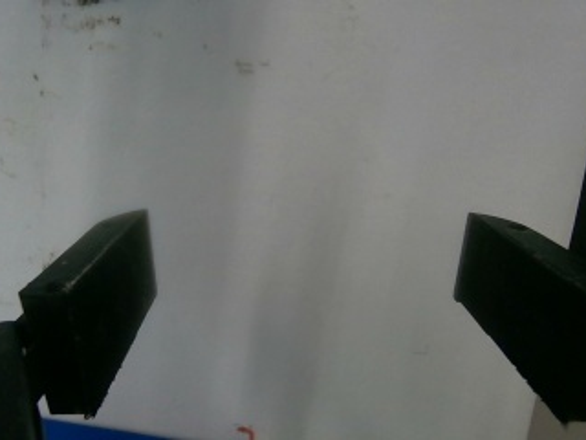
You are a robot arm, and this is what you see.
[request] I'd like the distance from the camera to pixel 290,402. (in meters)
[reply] 0.209 m.
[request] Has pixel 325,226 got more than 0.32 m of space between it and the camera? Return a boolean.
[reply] False
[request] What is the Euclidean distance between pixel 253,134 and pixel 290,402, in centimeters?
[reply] 13.9 cm.
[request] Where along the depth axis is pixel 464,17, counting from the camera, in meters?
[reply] 0.182 m.
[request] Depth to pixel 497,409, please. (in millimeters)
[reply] 210 mm.
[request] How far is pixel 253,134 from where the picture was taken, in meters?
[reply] 0.189 m.
